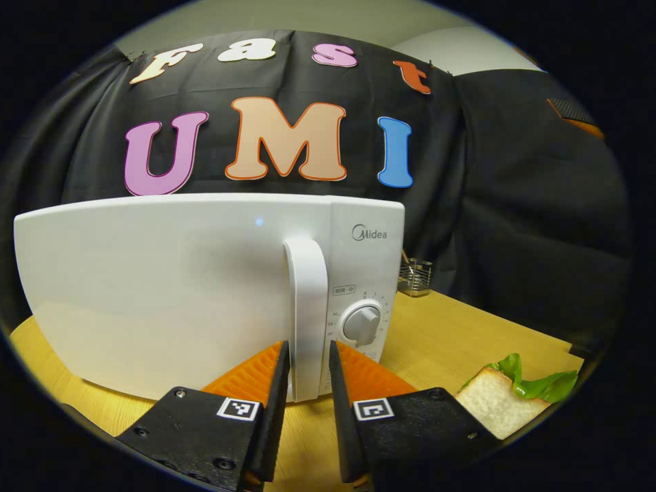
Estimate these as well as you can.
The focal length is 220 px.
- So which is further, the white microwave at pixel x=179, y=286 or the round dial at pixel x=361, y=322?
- The round dial
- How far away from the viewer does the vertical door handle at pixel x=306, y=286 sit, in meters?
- About 0.125 meters
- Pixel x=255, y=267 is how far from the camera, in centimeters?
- About 13.7 centimeters
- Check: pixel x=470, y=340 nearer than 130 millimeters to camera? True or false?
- False
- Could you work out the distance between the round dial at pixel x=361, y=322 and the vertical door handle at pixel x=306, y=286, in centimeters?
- About 7.1 centimeters
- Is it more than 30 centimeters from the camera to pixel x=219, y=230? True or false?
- False
